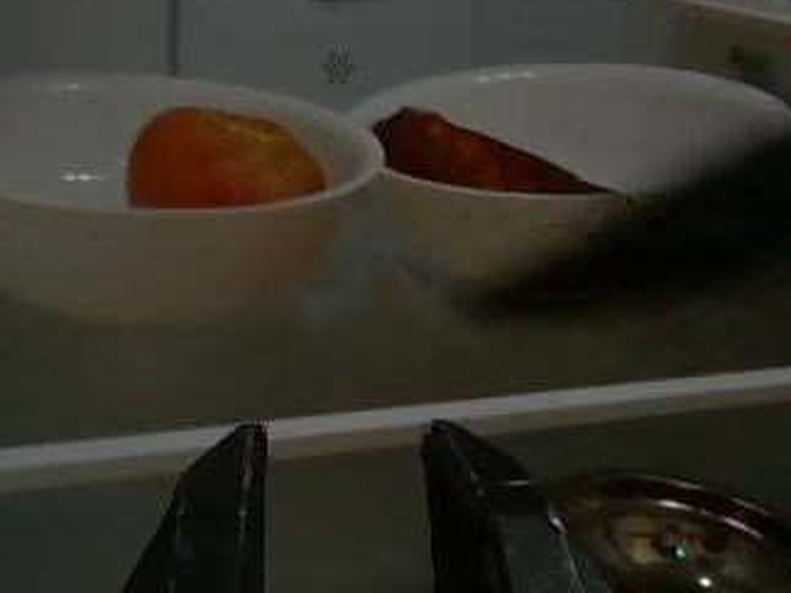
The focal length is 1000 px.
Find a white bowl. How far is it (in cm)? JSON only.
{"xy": [111, 260], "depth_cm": 28.1}
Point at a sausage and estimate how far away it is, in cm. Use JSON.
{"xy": [466, 158], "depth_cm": 37.9}
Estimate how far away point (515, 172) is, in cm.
37.3
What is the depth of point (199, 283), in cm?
29.6
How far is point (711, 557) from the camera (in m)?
0.504
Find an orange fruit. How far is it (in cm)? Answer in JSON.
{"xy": [221, 155], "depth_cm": 30.8}
